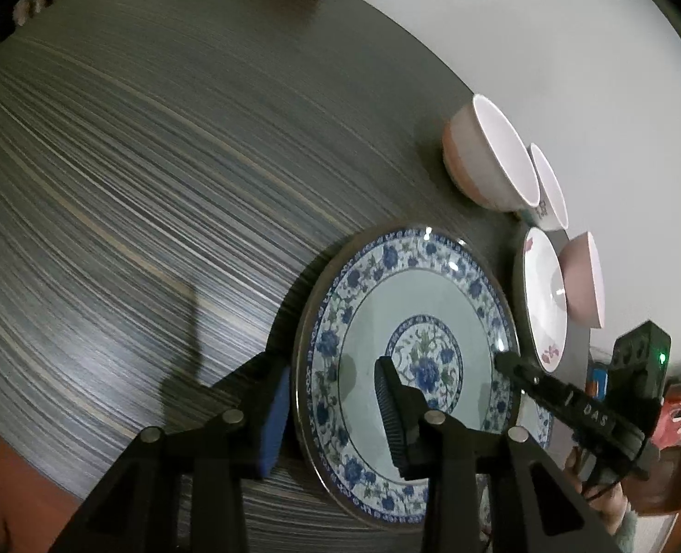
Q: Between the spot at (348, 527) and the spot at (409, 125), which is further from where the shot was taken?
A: The spot at (409, 125).
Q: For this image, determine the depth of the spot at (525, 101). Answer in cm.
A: 31.7 centimeters.
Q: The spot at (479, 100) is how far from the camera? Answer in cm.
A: 19.9 centimeters.
